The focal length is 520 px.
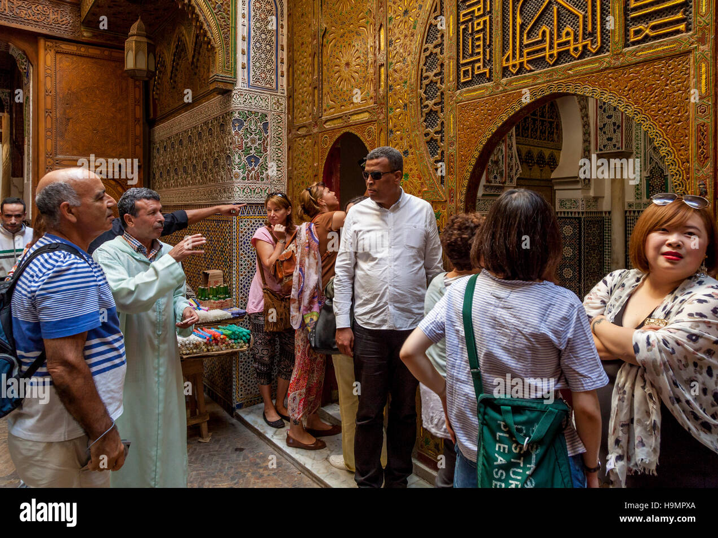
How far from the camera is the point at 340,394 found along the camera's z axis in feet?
11.6

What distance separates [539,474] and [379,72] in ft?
11.0

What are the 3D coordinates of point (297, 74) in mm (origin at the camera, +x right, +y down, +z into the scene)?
(-602, -1891, 5030)

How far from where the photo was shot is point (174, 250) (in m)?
2.43

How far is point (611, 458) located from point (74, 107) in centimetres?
682

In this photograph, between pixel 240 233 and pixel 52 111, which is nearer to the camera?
pixel 240 233

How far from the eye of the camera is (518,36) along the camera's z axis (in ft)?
9.86

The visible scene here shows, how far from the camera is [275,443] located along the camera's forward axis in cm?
421

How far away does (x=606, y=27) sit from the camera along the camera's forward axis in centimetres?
260

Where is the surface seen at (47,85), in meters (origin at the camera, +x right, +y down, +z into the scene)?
(-3.72, -2.19, 6.16)

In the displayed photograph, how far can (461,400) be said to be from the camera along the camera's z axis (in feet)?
5.41

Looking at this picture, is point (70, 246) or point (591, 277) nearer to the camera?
point (70, 246)

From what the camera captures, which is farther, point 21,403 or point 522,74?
point 522,74

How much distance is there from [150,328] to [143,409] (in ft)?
1.36

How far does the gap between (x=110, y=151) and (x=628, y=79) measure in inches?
241

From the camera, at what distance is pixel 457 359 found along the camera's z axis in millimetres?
1642

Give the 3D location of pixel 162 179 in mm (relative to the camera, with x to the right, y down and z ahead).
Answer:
(-2581, -1172, 6790)

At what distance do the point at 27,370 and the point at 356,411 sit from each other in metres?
2.13

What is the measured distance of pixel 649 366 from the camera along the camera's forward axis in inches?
72.1

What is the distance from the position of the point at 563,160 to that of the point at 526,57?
151 inches

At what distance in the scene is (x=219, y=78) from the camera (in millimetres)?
4778

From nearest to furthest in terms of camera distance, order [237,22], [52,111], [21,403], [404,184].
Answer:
[21,403], [404,184], [237,22], [52,111]

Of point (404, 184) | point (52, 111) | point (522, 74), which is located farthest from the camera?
point (52, 111)
